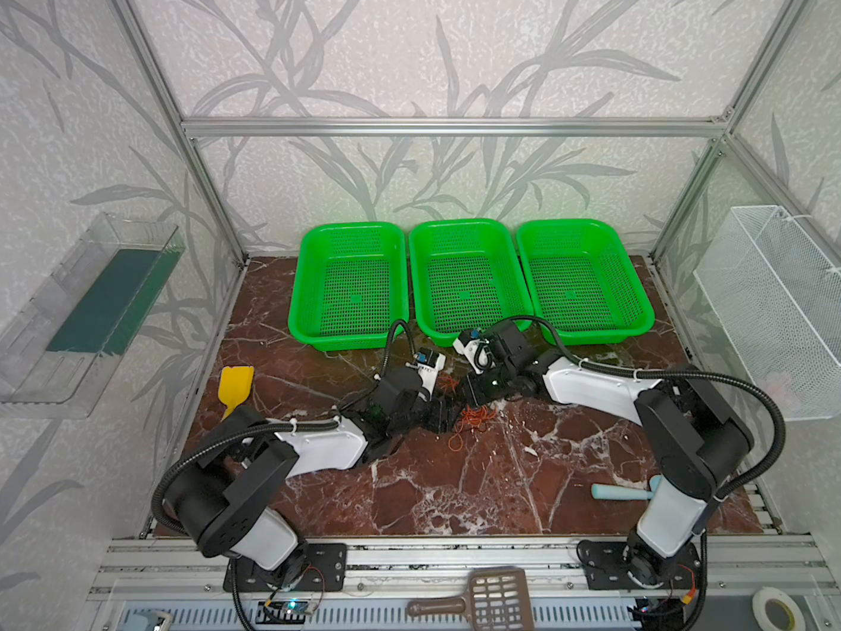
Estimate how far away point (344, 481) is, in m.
0.851
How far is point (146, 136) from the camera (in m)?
0.879
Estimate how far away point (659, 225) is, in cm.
121.0
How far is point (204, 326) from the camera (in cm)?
110.2
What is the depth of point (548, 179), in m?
1.103
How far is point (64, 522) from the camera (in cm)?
69.0
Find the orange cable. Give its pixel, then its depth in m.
(491, 427), 0.920 m
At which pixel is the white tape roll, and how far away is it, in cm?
(765, 594), 71.9 cm
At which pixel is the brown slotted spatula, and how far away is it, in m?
(497, 602), 0.725 m
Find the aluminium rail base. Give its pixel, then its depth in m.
(739, 568), 0.768 m
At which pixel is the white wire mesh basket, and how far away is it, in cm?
(819, 360), 62.1 cm
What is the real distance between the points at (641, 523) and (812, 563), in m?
0.404
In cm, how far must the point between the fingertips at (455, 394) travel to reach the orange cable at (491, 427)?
10.4
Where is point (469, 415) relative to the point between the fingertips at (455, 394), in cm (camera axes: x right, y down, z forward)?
2.9, 4.0, -1.2
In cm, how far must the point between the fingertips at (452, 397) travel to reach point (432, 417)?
10.5
